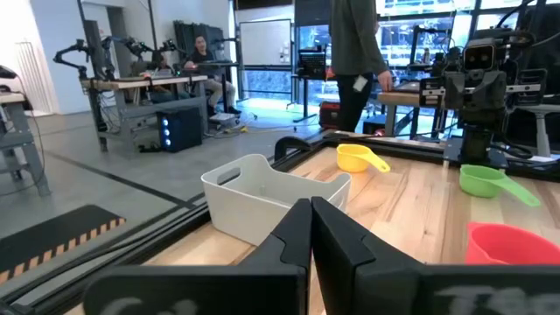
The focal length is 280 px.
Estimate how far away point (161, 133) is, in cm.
347.5
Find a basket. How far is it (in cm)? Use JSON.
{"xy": [251, 200], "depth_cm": 36.1}
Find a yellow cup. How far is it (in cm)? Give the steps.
Position in the image: (356, 157)
Edge pixels: (337, 158), (379, 158)
Apparent size = 379 - 337 = 42 px
True size ≈ 9.3 cm
Depth = focal length * true size / apparent size = 280 * 9.3 / 42 = 62.0 cm
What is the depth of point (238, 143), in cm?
386.4
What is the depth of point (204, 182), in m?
0.41
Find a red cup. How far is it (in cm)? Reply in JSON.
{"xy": [502, 244], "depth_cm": 33.7}
